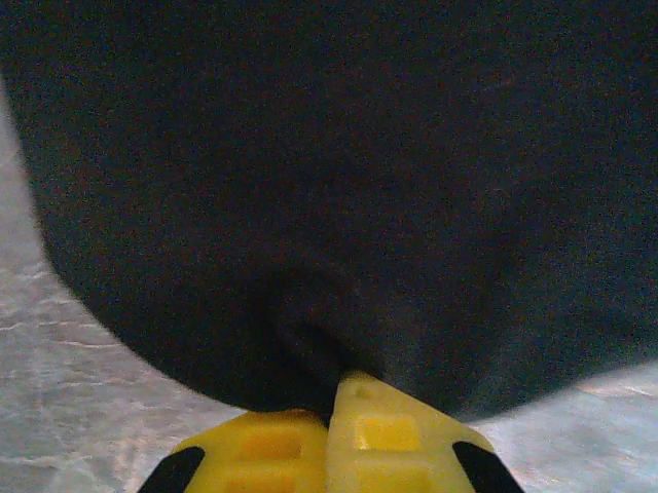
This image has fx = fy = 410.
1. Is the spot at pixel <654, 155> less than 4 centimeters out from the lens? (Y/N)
N
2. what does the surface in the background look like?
it's a greyish surface with a mottled, marble-like pattern and some lighter streaks.
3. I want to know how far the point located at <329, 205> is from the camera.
about 9.3 centimeters
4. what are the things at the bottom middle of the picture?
they're the yellow fingers of a gripper, with rectangular recesses in them.
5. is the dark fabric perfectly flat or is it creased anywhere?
it's creased, with soft folds bunching up where it's being pinched.
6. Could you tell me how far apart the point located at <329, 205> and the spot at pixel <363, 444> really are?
about 5.0 centimeters
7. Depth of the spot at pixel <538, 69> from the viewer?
about 9.0 centimeters
